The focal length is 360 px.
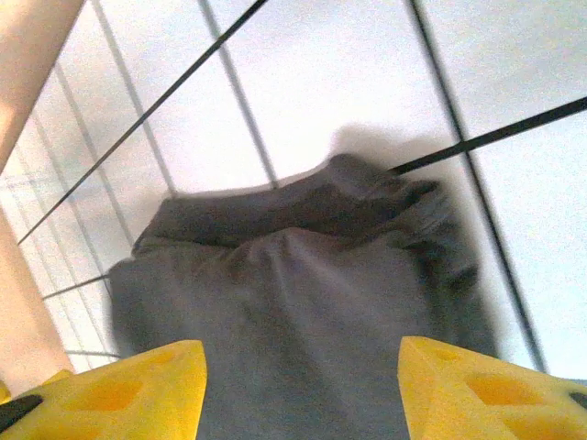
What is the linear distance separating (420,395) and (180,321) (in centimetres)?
19.9

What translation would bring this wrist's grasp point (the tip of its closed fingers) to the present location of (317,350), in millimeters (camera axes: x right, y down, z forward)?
(11, 34, 103)

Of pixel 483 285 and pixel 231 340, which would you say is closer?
pixel 483 285

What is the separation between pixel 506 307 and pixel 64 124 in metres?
0.395

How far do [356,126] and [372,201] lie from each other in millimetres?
35

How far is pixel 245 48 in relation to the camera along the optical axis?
7.47 inches

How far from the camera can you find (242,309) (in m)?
0.216

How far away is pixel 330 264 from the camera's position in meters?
0.175

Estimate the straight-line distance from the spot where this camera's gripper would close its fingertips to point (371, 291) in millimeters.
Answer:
77

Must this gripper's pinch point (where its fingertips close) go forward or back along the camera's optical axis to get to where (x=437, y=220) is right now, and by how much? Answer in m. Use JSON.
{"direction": "forward", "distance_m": 0.056}

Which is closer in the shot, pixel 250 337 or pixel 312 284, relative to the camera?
pixel 312 284

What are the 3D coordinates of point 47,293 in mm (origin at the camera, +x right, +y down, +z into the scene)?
(-401, 114, 585)

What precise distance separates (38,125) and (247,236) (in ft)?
1.058

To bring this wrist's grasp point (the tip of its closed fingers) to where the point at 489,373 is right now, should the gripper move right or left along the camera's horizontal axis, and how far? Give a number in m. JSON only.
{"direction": "right", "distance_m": 0.036}

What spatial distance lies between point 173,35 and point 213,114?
5.5 cm

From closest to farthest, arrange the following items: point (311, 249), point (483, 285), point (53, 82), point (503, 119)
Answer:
point (503, 119), point (483, 285), point (311, 249), point (53, 82)

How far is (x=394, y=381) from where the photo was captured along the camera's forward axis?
6.80 inches

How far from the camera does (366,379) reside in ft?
0.597

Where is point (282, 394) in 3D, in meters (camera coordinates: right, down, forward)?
(-0.007, 0.102, 0.215)

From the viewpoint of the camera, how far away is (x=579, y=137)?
11.7 centimetres

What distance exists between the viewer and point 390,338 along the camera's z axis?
166 mm

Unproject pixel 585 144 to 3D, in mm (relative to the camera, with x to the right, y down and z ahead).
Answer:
(95, -26, 116)

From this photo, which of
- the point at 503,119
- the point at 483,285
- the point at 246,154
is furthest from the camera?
the point at 246,154

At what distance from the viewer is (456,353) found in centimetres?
8.0

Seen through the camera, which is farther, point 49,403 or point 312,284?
point 312,284

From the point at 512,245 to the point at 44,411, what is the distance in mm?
151

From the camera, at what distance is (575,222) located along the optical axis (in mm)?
124
